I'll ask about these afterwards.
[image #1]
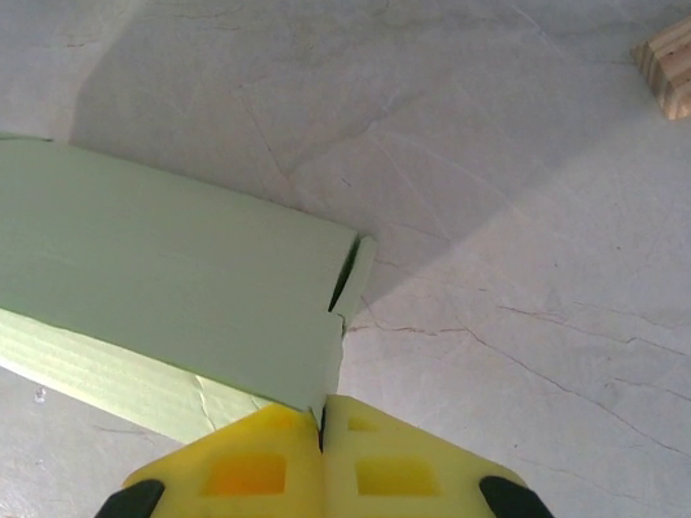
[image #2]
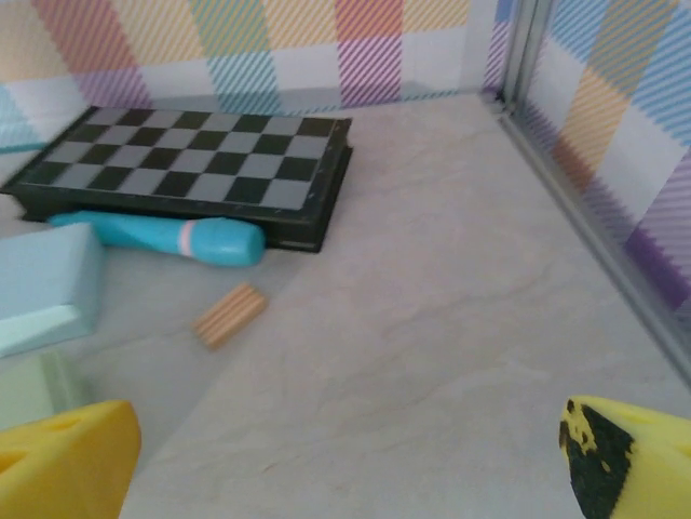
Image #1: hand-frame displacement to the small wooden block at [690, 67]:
12.3 centimeters right, 4.7 centimeters up and 10.7 centimeters forward.
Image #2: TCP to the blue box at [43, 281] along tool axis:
24.3 centimeters.
